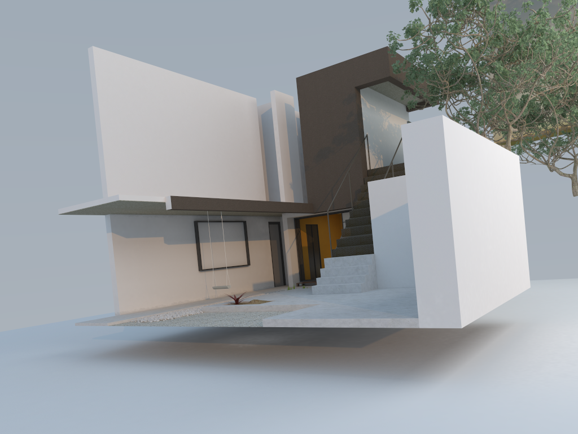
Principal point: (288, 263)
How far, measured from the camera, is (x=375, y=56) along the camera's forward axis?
12.4 meters

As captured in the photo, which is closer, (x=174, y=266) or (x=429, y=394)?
(x=429, y=394)

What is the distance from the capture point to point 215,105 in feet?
45.0

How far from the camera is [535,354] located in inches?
261

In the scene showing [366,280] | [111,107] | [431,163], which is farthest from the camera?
[111,107]

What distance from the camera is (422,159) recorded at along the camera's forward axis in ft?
18.5

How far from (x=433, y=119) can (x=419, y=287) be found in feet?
6.22

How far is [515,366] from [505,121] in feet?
23.2

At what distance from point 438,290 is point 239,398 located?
2630mm

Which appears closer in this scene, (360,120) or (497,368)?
(497,368)

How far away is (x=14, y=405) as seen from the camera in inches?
259

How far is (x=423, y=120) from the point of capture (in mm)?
5604

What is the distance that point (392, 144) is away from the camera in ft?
47.7

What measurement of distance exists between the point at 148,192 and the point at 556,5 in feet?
61.8

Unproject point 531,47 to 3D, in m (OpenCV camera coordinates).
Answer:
(5.10, -4.53, 10.45)

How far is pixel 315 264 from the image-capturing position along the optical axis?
15790 millimetres

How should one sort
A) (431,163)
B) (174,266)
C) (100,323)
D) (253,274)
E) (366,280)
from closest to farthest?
(431,163)
(100,323)
(366,280)
(174,266)
(253,274)

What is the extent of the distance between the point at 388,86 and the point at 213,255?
660 centimetres

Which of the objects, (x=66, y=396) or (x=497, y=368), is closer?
(x=497, y=368)

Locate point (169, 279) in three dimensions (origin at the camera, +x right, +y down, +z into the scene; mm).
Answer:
(-2878, 366, 11958)

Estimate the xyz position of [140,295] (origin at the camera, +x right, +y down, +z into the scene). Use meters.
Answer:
(-3.36, 0.70, 11.25)

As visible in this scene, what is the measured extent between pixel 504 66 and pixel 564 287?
23.4 feet

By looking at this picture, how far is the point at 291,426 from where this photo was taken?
4.74 meters
